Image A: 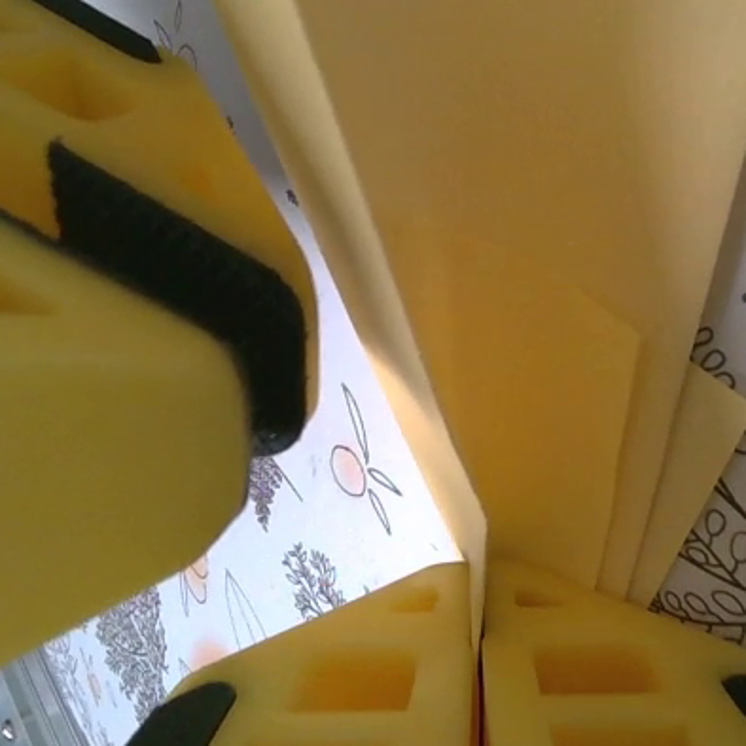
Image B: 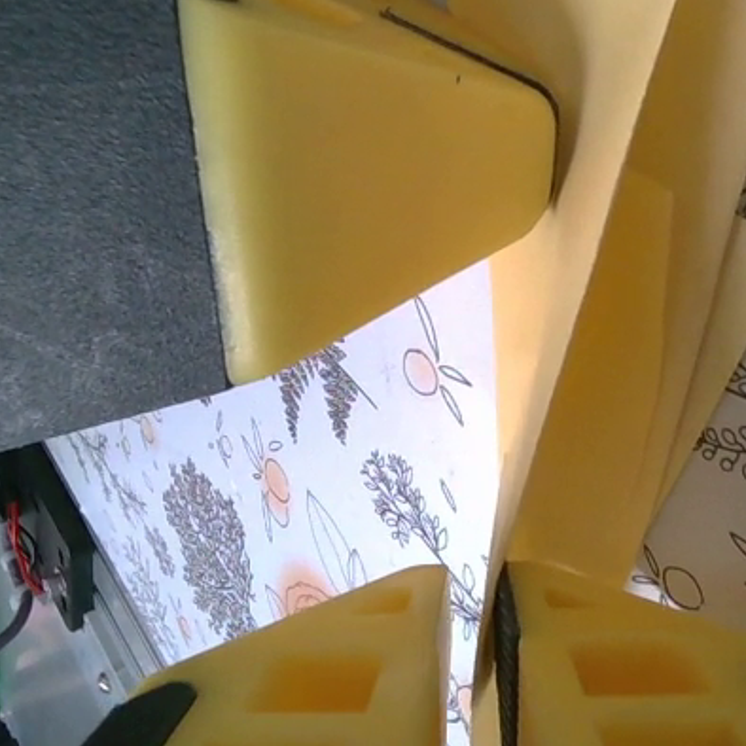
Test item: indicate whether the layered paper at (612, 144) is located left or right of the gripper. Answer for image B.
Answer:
Right.
